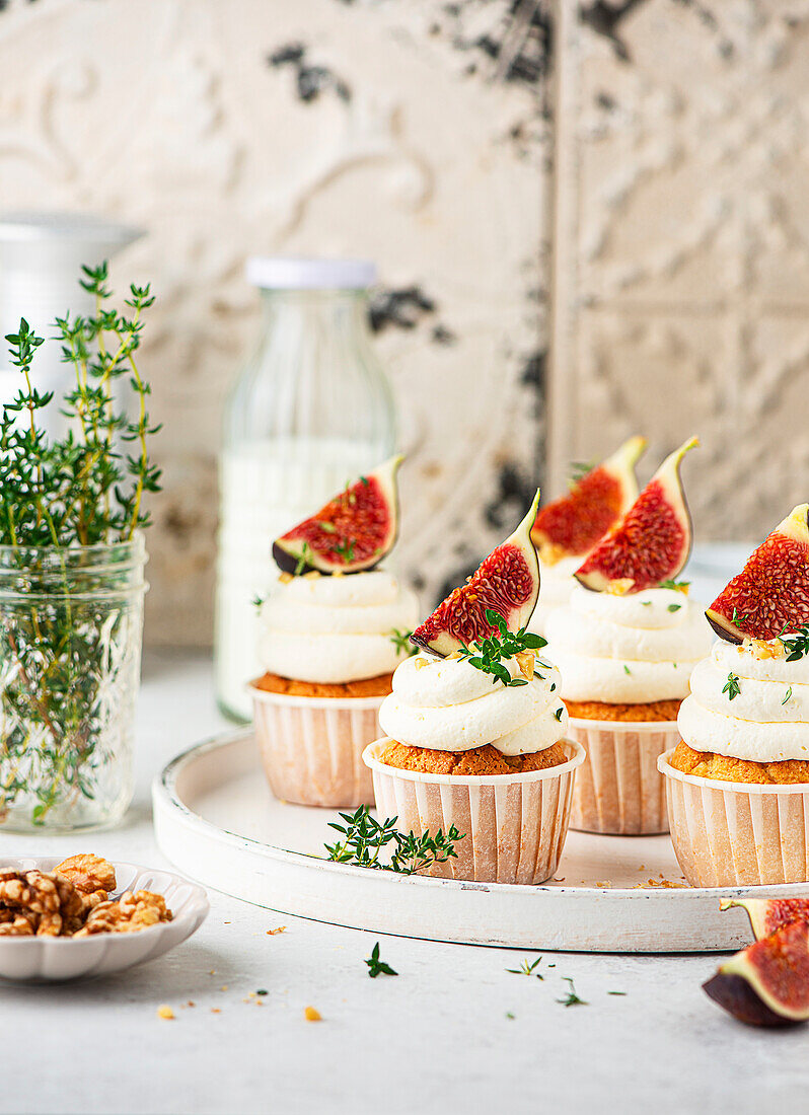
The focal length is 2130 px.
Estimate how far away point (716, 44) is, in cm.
93.2
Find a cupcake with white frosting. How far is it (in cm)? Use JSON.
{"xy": [331, 645], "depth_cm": 70.2}
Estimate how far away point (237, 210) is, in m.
0.940
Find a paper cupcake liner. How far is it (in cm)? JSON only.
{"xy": [484, 816], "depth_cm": 61.4}
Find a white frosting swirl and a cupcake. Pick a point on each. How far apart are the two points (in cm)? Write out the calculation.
White frosting swirl: at (471, 707), depth ≈ 61.2 cm
Cupcake: at (631, 660), depth ≈ 68.3 cm
Gap across the image ≈ 5.4 cm
Depth gap = 68.3 − 61.2 = 7.1 cm
Straight-line distance = √(gap across the image² + depth gap²) = √(5.4² + 7.1²) = 8.9 cm
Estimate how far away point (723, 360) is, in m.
0.959
